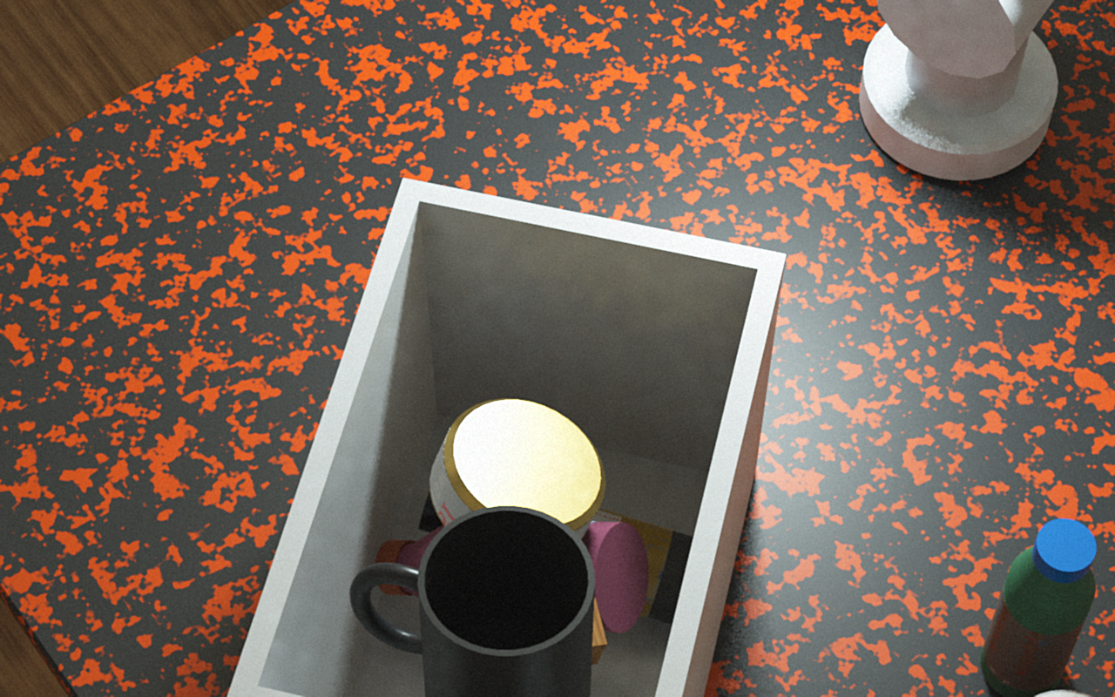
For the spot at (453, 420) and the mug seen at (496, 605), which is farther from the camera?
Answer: the spot at (453, 420)
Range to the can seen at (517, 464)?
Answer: 1.24 m
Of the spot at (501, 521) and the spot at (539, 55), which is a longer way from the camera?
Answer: the spot at (539, 55)
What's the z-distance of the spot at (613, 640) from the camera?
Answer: 1.37 m
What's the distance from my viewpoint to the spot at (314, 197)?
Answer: 1.53 m
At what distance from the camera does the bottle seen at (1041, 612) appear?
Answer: 1.27 m
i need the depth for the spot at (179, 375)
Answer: 1.47 m
